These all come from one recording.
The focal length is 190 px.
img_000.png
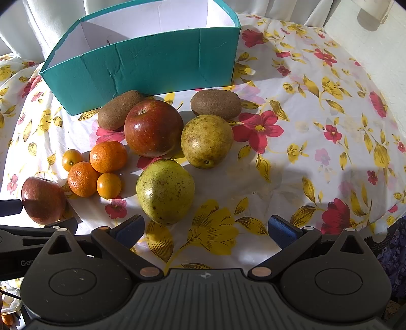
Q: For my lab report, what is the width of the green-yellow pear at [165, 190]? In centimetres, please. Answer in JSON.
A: {"result_cm": 5.8}
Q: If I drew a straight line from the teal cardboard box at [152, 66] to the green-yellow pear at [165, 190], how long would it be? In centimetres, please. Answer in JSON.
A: {"result_cm": 16.5}
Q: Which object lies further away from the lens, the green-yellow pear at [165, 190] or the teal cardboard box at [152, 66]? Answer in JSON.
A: {"result": "teal cardboard box"}
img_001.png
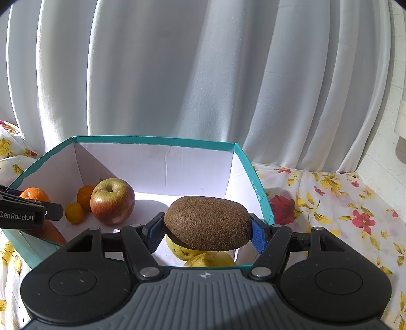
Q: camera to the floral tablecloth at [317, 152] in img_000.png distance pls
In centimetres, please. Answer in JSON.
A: {"result_cm": 24.4}
